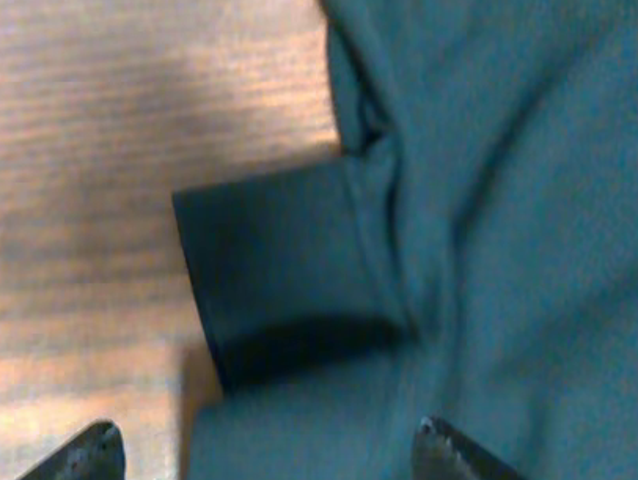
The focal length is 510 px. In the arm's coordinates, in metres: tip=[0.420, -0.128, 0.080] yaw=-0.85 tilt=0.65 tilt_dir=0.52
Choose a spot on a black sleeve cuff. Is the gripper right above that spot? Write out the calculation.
Black sleeve cuff: pixel (282, 280)
Going straight down, the gripper lands at: (229, 404)
Offset right in the picture ≈ 0.018 m
Offset up in the picture ≈ 0.045 m
Picture right, in the arm's axes = (cos(yaw), sin(yaw)) = (cos(-0.85), sin(-0.85)) = (0.660, -0.751)
Picture up, in the arm's axes = (-sin(yaw), cos(yaw)) = (0.751, 0.660)
Move = offset right × picture right + offset up × picture up = 0.018 × (0.660, -0.751) + 0.045 × (0.751, 0.660) = (0.046, 0.016) m
Goal = tip + move = (0.420, -0.128) + (0.046, 0.016) = (0.466, -0.112) m
Distance to move = √(0.046² + 0.016²) = 0.049 m
Lined up (within 0.02 m)? 0.049 ≥ 0.02, so no
